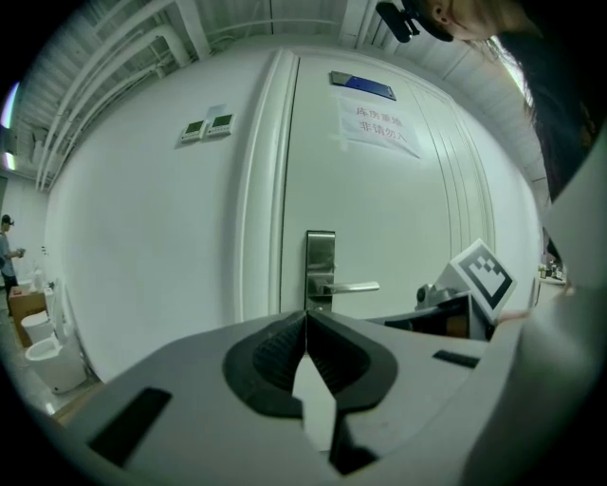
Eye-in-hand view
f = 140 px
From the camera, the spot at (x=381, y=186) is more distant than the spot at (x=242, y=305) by 0.052 m.
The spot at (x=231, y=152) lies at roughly 0.347 m from the camera.
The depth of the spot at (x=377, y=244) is 0.353 m.
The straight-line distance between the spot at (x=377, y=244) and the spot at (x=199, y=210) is 0.485 m.
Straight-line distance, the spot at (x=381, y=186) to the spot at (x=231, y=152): 0.439 m.
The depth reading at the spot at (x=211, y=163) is 0.342 m.
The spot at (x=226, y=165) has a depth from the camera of 0.344 m.
